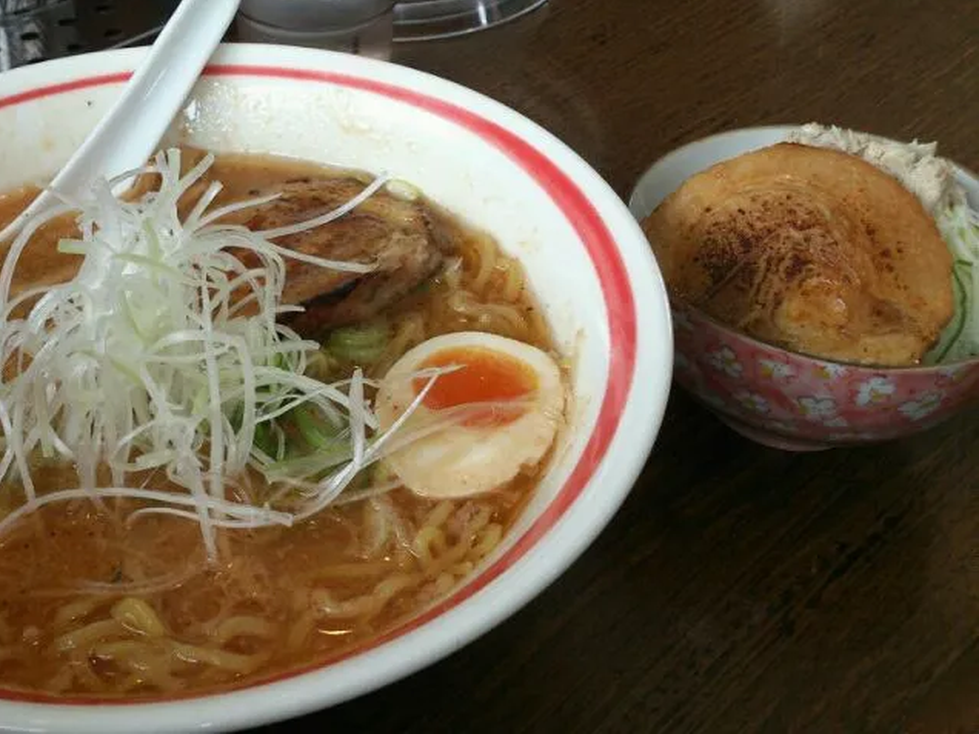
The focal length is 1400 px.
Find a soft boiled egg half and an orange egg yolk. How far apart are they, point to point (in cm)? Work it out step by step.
Soft boiled egg half: at (477, 411), depth ≈ 34.4 cm
Orange egg yolk: at (477, 383), depth ≈ 35.4 cm
Offset across the image ≈ 0.7 cm
Depth offset = 35.4 − 34.4 = 1.0 cm
Total distance = √(offset across the image² + depth offset²) = √(0.7² + 1.0²) = 1.2 cm
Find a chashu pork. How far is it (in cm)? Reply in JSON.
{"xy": [348, 240], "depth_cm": 38.1}
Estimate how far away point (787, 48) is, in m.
0.509
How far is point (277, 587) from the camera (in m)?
0.320
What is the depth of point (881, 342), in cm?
33.0
